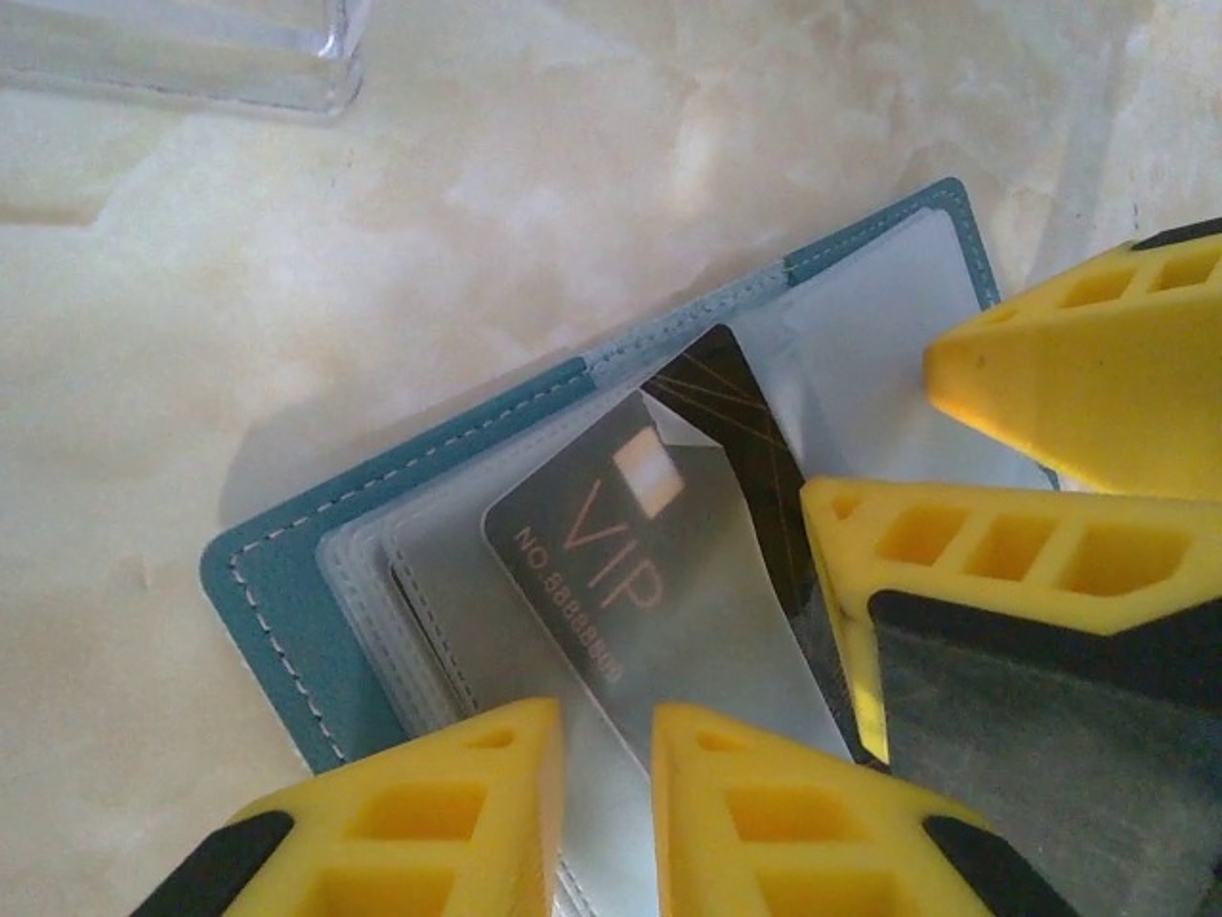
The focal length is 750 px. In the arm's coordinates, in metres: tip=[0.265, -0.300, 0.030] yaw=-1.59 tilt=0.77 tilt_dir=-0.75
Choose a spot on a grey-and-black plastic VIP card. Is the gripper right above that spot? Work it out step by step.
Grey-and-black plastic VIP card: pixel (631, 574)
Going straight down, the gripper lands at: (564, 722)
Gap right in the image ≈ 0.010 m
Gap up in the image ≈ 0.020 m
Image right, in the arm's axes = (cos(yaw), sin(yaw)) = (cos(-1.59), sin(-1.59)) = (-0.019, -1.000)
Image up, in the arm's axes = (-sin(yaw), cos(yaw)) = (1.000, -0.019)
Move = gap right · image right + gap up · image up = 0.010 · (-0.019, -1.000) + 0.020 · (1.000, -0.019) = (0.020, -0.010) m
Goal = tip + move = (0.265, -0.300) + (0.020, -0.010) = (0.285, -0.310) m
Distance to move = √(0.020² + (-0.010)²) = 0.022 m
Lined up (within 0.02 m)? 0.022 ≥ 0.02, so no
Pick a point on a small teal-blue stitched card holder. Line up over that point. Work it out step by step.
Small teal-blue stitched card holder: pixel (287, 623)
Going straight down, the gripper lands at: (564, 722)
Gap right in the image ≈ -0.035 m
Gap up in the image ≈ 0.015 m
Image right, in the arm's axes = (cos(yaw), sin(yaw)) = (cos(-1.59), sin(-1.59)) = (-0.019, -1.000)
Image up, in the arm's axes = (-sin(yaw), cos(yaw)) = (1.000, -0.019)
Move = gap right · image right + gap up · image up = -0.035 · (-0.019, -1.000) + 0.015 · (1.000, -0.019) = (0.016, 0.035) m
Goal = tip + move = (0.265, -0.300) + (0.016, 0.035) = (0.281, -0.265) m
Distance to move = √(0.016² + 0.035²) = 0.038 m
Lined up before moving (within 0.02 m)? 0.038 ≥ 0.02, so no
